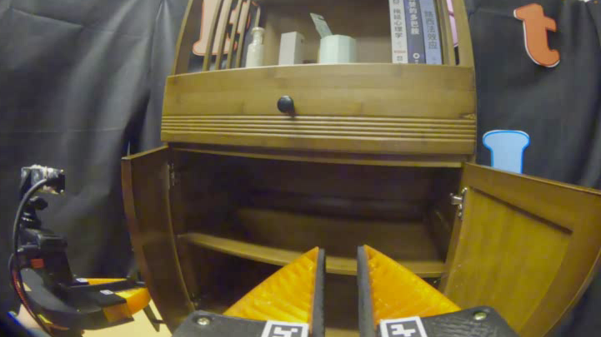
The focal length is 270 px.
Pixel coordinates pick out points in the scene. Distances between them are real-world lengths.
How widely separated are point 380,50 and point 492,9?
43.8 centimetres

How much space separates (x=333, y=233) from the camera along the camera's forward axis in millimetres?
560

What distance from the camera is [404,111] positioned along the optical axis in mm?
297

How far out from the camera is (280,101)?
1.092ft

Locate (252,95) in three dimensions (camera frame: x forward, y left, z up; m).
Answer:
(0.356, 0.068, 0.113)

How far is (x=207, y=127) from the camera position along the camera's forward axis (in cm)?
38.5

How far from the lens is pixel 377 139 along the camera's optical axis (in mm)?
311

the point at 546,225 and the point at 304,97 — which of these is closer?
the point at 546,225

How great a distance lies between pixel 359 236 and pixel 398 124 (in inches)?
12.99

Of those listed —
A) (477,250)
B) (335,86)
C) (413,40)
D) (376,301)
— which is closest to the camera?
(376,301)

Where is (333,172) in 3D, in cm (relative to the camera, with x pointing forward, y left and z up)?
(69.9, -8.5, -1.3)

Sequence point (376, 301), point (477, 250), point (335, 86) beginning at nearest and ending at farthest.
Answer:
point (376, 301), point (477, 250), point (335, 86)

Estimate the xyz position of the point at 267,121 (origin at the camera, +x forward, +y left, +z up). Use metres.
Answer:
(0.352, 0.044, 0.070)

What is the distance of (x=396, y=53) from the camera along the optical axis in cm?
46.2

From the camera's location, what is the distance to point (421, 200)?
2.019ft

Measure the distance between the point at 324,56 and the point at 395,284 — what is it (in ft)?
1.54

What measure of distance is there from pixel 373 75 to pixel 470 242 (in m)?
0.26

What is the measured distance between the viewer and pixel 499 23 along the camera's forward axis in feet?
1.70

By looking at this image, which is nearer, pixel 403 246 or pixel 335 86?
pixel 335 86

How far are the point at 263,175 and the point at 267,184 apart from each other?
0.03 metres

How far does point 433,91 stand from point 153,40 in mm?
1119

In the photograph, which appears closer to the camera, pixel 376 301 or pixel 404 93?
pixel 376 301

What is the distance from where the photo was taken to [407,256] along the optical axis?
1.394 feet
